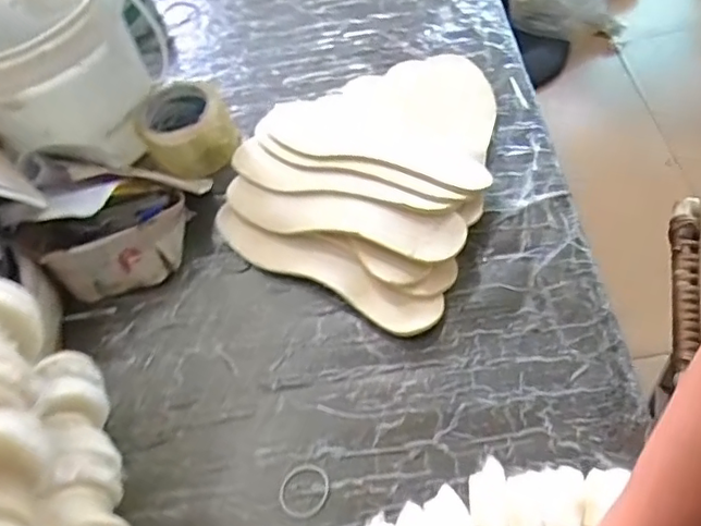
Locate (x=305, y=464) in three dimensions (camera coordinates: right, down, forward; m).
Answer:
(-0.038, 0.172, 0.555)

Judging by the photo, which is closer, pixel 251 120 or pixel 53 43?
pixel 53 43

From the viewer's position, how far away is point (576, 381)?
0.542 metres

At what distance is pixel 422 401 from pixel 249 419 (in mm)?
158

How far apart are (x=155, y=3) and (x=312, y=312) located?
0.612 m

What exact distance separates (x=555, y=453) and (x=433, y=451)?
99 millimetres

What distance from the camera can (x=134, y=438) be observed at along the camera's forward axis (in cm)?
59.9

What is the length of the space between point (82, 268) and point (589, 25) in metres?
1.772

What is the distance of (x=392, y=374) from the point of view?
58.4cm

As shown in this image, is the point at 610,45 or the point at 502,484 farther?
the point at 610,45

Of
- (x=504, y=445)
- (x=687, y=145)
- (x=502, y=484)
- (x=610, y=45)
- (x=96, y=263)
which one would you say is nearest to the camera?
(x=502, y=484)

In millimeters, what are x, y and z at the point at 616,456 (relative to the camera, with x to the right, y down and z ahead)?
(210, 153, 500)

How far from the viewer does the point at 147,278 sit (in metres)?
0.683

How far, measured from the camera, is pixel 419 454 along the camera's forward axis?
537mm

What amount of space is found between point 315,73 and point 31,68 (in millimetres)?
334

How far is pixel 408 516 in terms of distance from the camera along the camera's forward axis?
43.4cm

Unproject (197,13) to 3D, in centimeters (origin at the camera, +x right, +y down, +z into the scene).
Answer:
(-22.3, -36.4, 94.8)

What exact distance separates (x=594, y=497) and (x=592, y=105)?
1678 millimetres

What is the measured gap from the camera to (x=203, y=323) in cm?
65.1

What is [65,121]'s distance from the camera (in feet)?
2.274

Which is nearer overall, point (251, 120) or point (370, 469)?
point (370, 469)

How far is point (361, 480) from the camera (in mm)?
537

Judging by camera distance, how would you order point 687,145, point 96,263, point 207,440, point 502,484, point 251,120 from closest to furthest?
1. point 502,484
2. point 207,440
3. point 96,263
4. point 251,120
5. point 687,145
